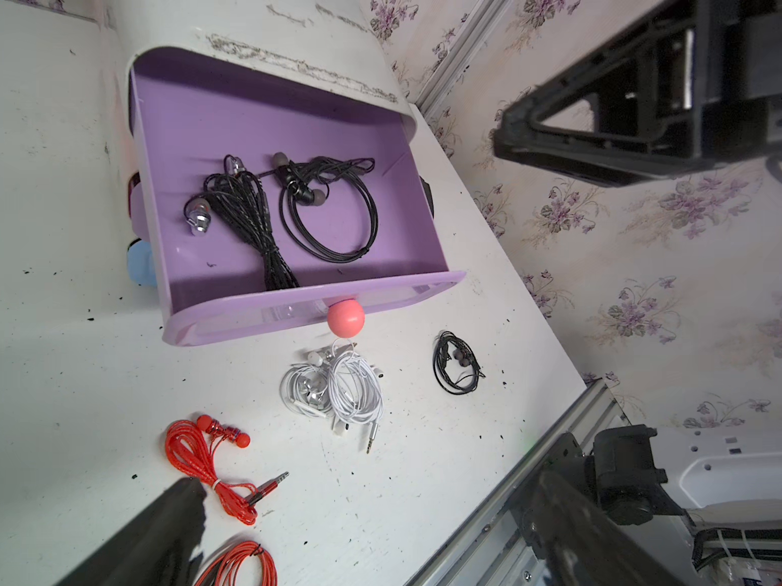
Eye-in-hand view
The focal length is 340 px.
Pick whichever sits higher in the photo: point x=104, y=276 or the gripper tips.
point x=104, y=276
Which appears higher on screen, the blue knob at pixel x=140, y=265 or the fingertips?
the blue knob at pixel x=140, y=265
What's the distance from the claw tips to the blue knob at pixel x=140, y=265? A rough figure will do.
28 cm
